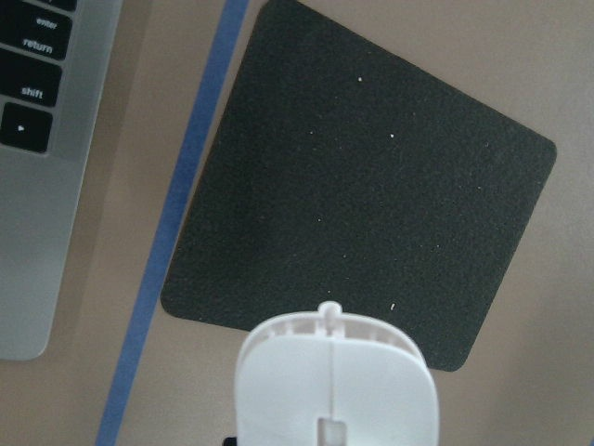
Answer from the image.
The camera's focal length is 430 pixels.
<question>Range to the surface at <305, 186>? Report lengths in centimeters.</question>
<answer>22.6</answer>
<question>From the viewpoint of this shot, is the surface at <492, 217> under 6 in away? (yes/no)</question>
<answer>No</answer>
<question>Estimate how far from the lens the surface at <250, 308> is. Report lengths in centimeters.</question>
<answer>23.3</answer>
